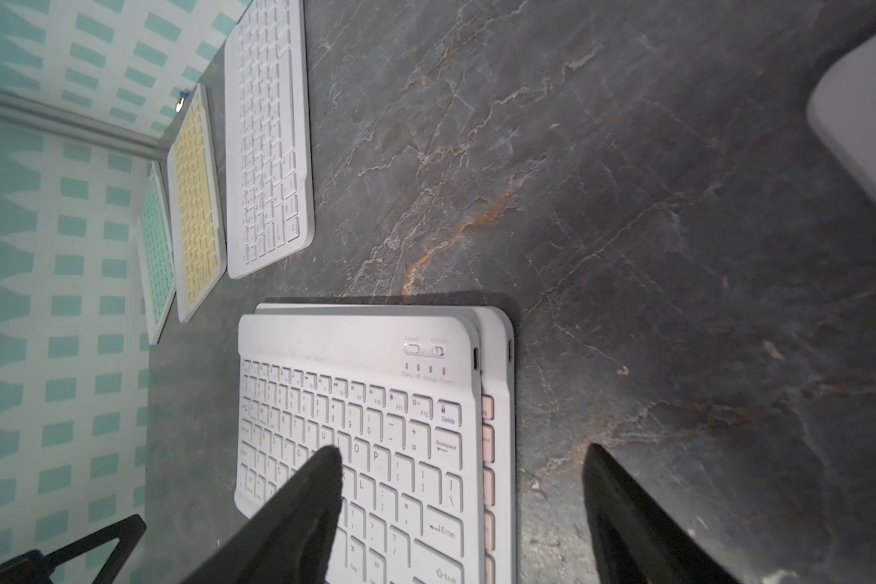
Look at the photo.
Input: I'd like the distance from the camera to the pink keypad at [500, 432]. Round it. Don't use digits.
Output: Fifteen centimetres.
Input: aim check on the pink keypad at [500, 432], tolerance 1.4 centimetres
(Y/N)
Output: N.
